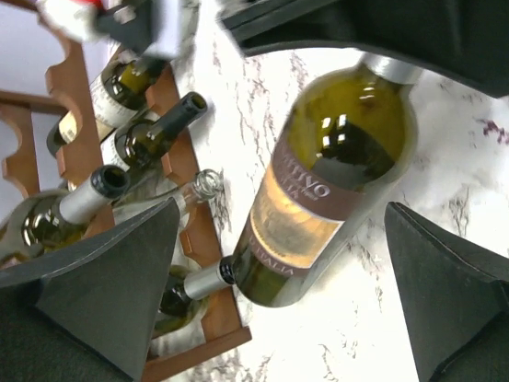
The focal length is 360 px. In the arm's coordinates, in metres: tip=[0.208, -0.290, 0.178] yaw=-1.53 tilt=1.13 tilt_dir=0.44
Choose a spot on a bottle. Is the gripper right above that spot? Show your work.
Bottle: at (322, 189)
Where the gripper would land: (363, 209)
Error right in the picture ≈ -0.012 m
Error up in the picture ≈ 0.011 m
Picture right, in the arm's axes = (cos(yaw), sin(yaw)) = (cos(-1.53), sin(-1.53)) = (0.041, -0.999)
Picture up, in the arm's axes = (-sin(yaw), cos(yaw)) = (0.999, 0.041)
Move = error right * picture right + error up * picture up = -0.012 * (0.041, -0.999) + 0.011 * (0.999, 0.041) = (0.010, 0.012) m
Target = tip + move = (0.208, -0.290) + (0.010, 0.012) = (0.218, -0.278) m
Length of the move = sqrt(0.010^2 + 0.012^2) = 0.016 m
Lined up (within 0.02 m)? 0.016 < 0.02, so yes
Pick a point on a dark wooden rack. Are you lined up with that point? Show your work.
Dark wooden rack: at (74, 97)
Where the gripper would land: (363, 209)
Error right in the picture ≈ -0.309 m
Error up in the picture ≈ 0.117 m
Picture right, in the arm's axes = (cos(yaw), sin(yaw)) = (cos(-1.53), sin(-1.53)) = (0.041, -0.999)
Picture up, in the arm's axes = (-sin(yaw), cos(yaw)) = (0.999, 0.041)
Move = error right * picture right + error up * picture up = -0.309 * (0.041, -0.999) + 0.117 * (0.999, 0.041) = (0.104, 0.313) m
Target = tip + move = (0.208, -0.290) + (0.104, 0.313) = (0.312, 0.023) m
Length of the move = sqrt(0.104^2 + 0.313^2) = 0.330 m
Lined up (within 0.02 m)? 0.330 >= 0.02, so no
